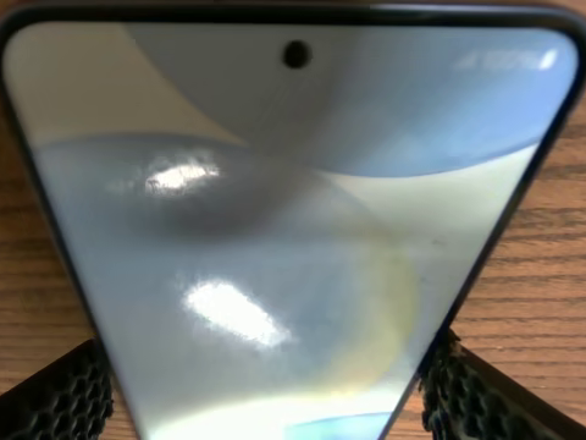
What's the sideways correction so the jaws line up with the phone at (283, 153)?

That's 0.2 inches right.

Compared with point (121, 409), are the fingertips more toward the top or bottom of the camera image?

The fingertips are closer to the top edge than point (121, 409).

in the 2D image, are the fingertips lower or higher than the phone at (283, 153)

The fingertips are lower in the 2D image.

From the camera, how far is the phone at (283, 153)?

The depth is 2.4 inches.

